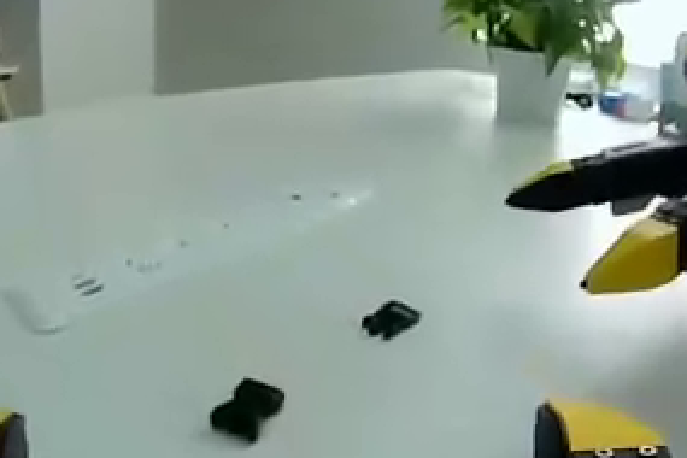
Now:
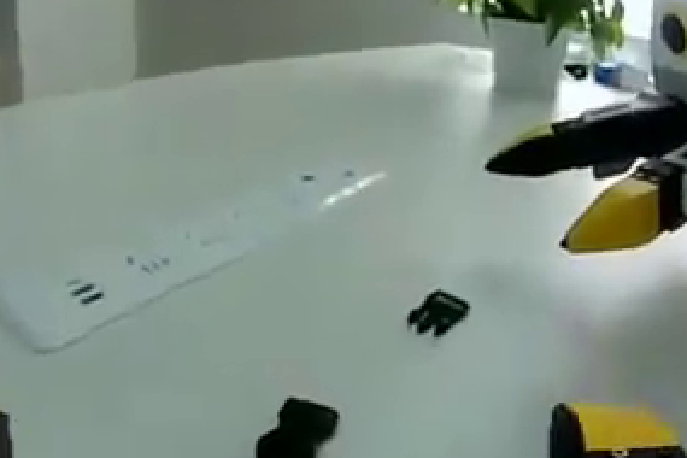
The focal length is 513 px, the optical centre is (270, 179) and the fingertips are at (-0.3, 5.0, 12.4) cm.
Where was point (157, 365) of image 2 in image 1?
[143, 347]
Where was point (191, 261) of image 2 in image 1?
[184, 264]
